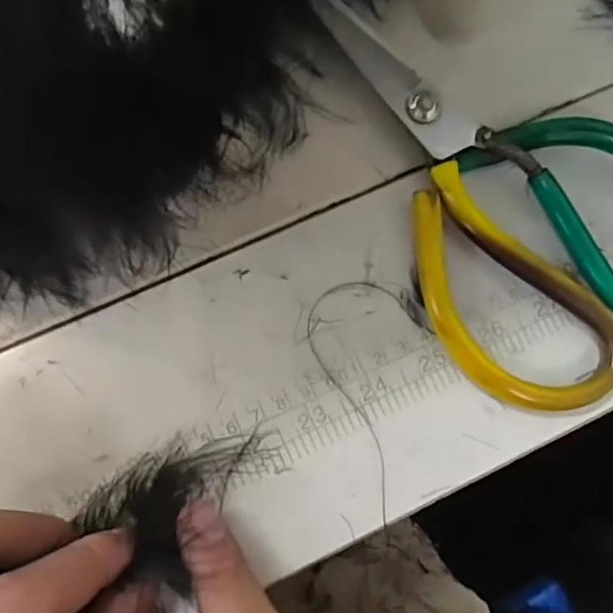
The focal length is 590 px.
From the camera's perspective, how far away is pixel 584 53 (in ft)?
0.797

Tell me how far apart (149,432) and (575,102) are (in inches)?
8.43

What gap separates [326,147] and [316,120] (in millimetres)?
11

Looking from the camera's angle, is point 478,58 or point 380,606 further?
point 380,606

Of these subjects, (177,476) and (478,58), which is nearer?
(177,476)

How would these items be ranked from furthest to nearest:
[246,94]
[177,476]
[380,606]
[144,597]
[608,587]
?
1. [608,587]
2. [380,606]
3. [246,94]
4. [177,476]
5. [144,597]

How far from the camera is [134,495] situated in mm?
210

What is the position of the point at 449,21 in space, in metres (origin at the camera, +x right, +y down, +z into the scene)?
(0.058, -0.115, 0.240)

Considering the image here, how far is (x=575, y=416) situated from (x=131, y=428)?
0.167m

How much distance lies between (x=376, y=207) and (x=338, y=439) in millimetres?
90

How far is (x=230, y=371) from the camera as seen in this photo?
22.1 centimetres

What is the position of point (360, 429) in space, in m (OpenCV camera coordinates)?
(0.020, 0.046, 0.217)

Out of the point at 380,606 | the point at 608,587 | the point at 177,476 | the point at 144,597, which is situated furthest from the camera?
the point at 608,587

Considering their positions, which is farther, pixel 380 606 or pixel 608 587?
pixel 608 587

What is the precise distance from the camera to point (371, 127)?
9.31 inches

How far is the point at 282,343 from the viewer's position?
222 millimetres

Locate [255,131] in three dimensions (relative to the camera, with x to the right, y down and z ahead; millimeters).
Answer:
(-19, -67, 235)

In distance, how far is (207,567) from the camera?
180 millimetres

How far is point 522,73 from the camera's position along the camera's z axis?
0.794 ft

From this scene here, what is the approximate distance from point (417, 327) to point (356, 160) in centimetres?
7.0

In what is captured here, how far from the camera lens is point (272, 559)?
0.208m

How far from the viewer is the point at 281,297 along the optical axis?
0.740ft

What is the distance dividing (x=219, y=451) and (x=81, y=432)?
4.9 centimetres
